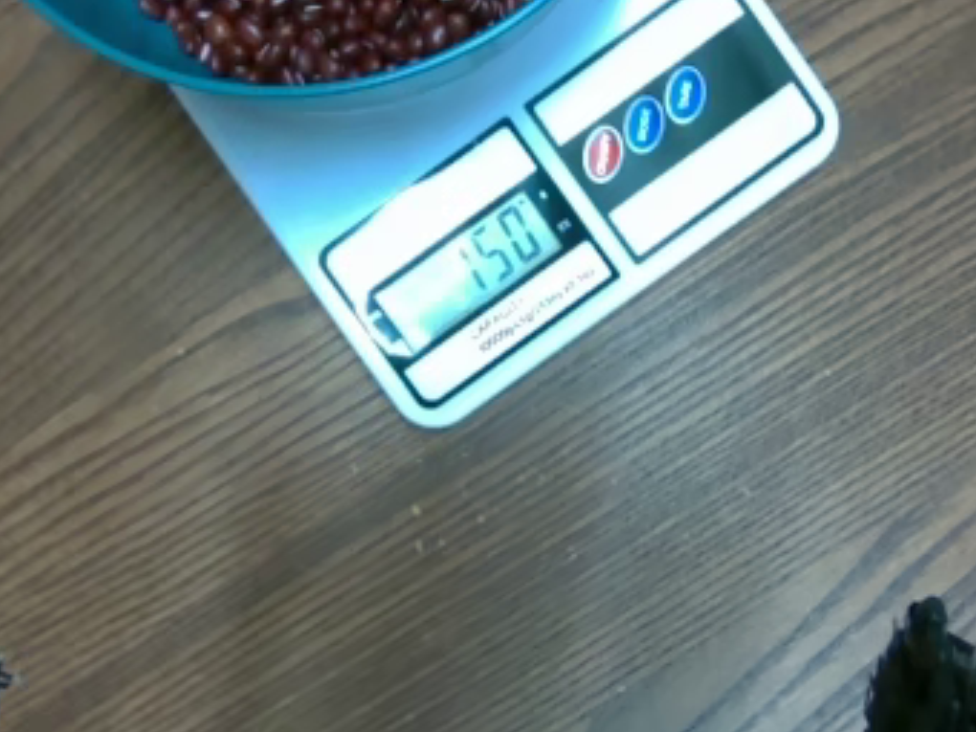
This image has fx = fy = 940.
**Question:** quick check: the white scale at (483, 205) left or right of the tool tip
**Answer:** right

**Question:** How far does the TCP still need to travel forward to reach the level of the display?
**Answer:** ~17.8 centimetres

